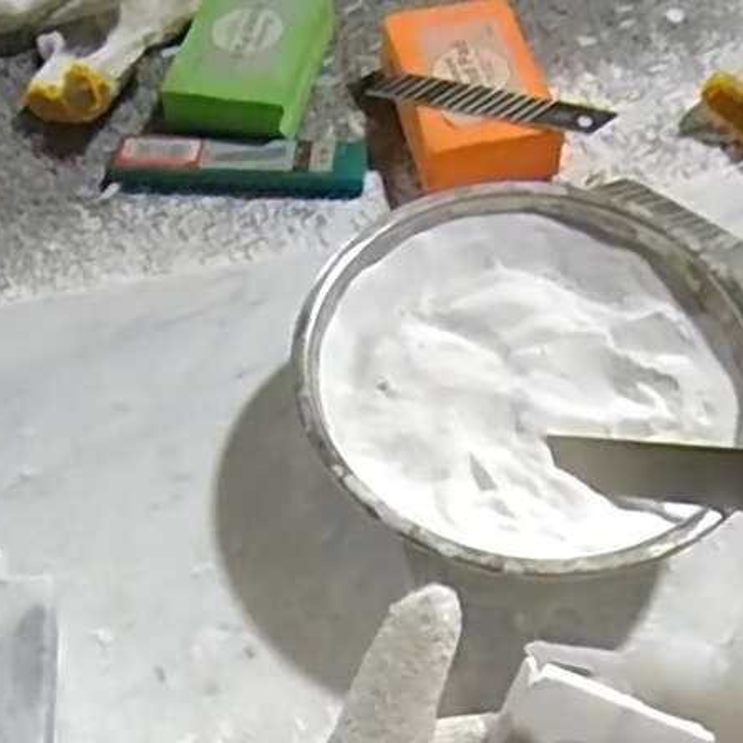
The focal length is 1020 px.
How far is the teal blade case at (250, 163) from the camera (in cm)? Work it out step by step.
Edge pixels: (109, 162), (368, 170)
True size ≈ 11.6 cm
Size in pixels = √((368 - 109)² + (170 - 162)²) = 259 px
Distance = focal length · true size / size in pixels = 1020 · 11.6 / 259 = 45.7 cm
